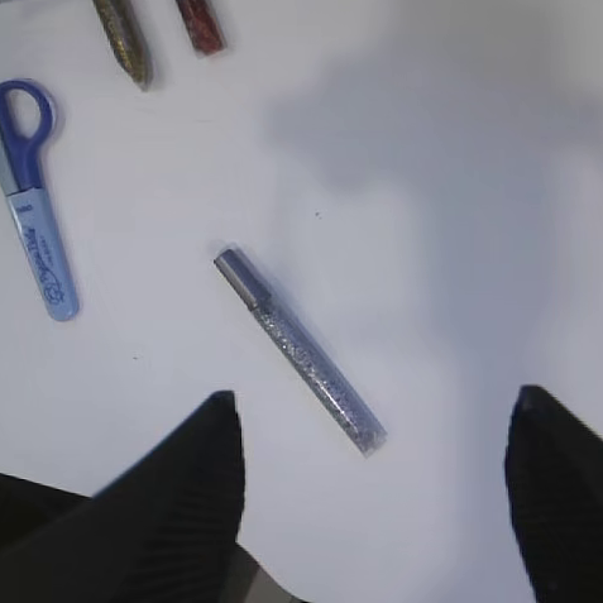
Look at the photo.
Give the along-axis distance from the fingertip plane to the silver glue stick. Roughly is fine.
175mm.
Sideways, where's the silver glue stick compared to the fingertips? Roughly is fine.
Left: 33mm.
